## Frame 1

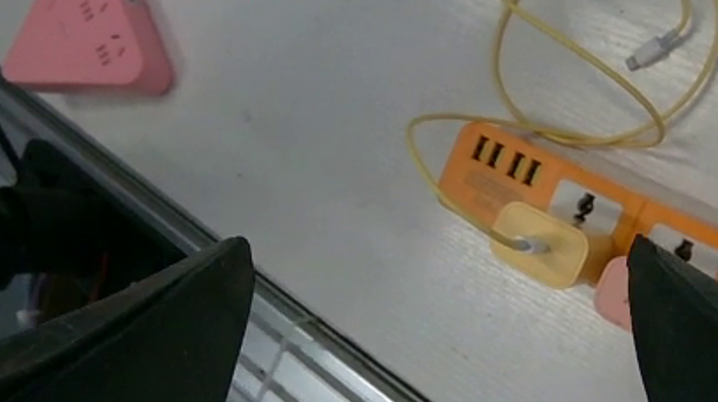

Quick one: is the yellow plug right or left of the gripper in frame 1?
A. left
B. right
B
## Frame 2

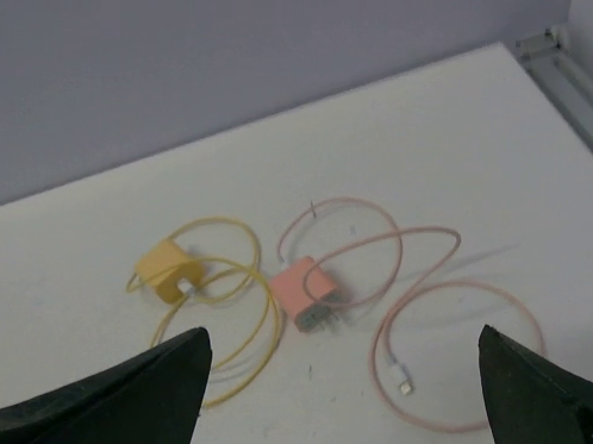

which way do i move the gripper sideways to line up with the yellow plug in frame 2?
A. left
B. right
A
